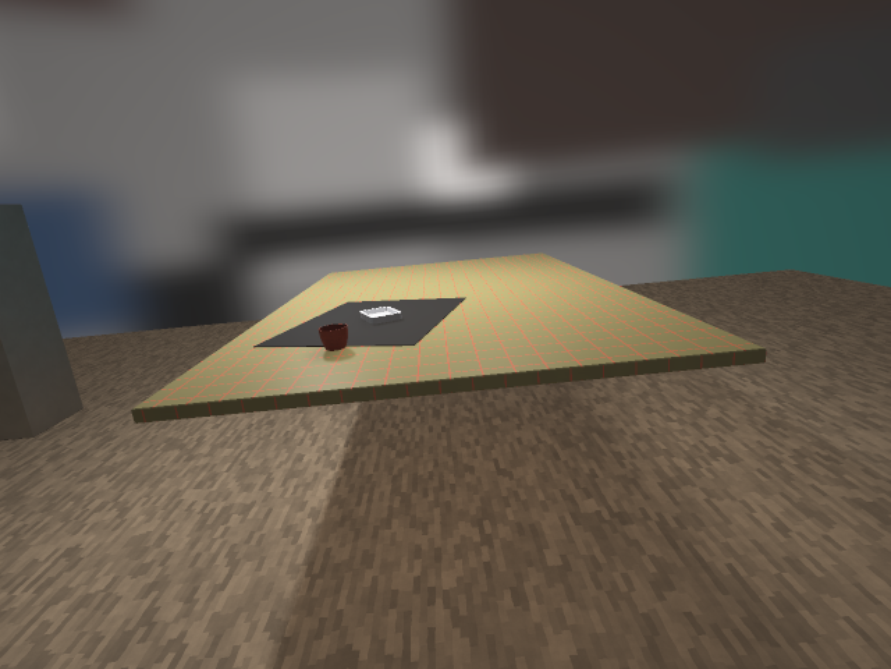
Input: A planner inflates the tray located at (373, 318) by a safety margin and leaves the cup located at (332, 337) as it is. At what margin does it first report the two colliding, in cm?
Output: 18.1
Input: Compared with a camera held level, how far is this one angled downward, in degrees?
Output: 15
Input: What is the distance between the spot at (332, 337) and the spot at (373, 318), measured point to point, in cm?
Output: 24.3
